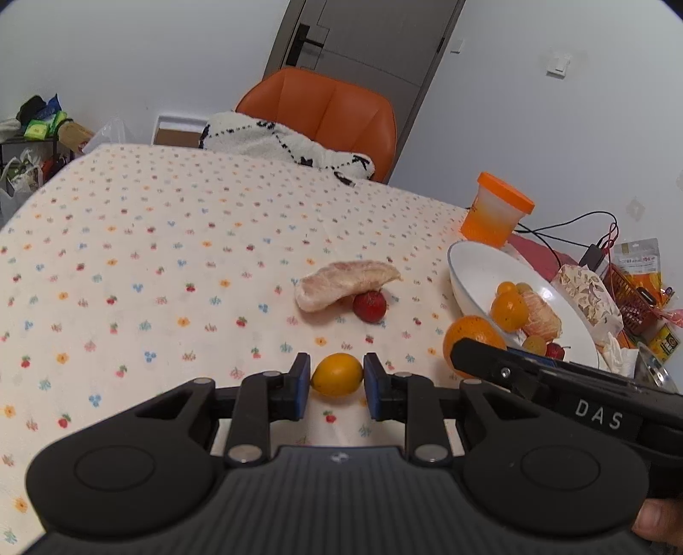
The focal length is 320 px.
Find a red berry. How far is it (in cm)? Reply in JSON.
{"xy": [369, 306], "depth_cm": 22.4}
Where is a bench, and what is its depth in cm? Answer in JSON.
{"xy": [171, 255], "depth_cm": 21.4}
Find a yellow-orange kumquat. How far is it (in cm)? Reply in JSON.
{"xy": [336, 379], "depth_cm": 14.6}
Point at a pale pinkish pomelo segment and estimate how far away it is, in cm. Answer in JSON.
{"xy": [342, 284], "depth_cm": 21.8}
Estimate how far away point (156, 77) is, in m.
1.10
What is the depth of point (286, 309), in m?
0.21
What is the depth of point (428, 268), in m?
0.33
